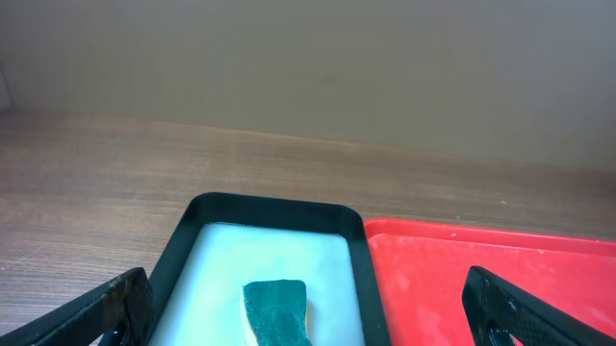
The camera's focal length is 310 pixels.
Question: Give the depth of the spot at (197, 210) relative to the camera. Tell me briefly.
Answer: In camera coordinates, the spot at (197, 210) has a depth of 0.345 m.

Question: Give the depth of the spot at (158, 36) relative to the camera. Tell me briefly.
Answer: In camera coordinates, the spot at (158, 36) has a depth of 0.512 m.

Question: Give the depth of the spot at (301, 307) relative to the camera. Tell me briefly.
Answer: In camera coordinates, the spot at (301, 307) has a depth of 0.256 m.

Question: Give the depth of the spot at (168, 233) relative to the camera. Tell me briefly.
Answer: In camera coordinates, the spot at (168, 233) has a depth of 0.350 m.

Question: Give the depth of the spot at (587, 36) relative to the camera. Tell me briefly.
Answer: In camera coordinates, the spot at (587, 36) has a depth of 0.524 m.

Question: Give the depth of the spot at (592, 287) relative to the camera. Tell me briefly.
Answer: In camera coordinates, the spot at (592, 287) has a depth of 0.350 m.

